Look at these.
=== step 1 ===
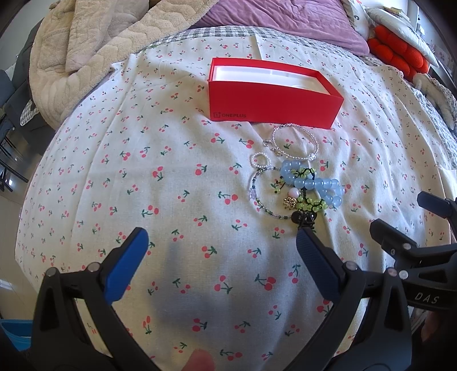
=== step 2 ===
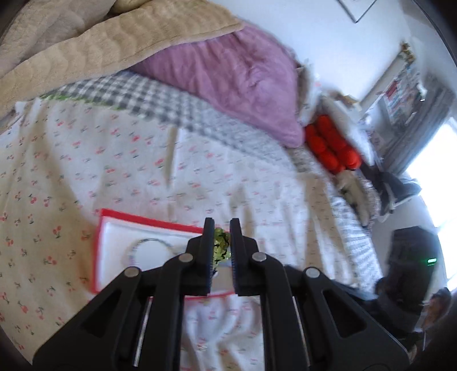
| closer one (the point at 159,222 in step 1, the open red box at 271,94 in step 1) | the point at 159,222 in step 1 |
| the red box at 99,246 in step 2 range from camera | 5.5 in |
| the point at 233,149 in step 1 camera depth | 7.5 in |
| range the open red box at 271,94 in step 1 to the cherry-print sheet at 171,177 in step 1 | 5.8 in |
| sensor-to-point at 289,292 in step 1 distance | 4.6 in |
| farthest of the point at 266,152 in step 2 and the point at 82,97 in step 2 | the point at 266,152 in step 2 |
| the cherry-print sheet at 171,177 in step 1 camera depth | 7.1 in |
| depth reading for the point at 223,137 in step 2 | 16.8 in |
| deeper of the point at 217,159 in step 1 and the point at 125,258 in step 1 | the point at 217,159 in step 1 |
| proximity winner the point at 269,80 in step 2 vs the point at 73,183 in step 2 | the point at 73,183 in step 2 |
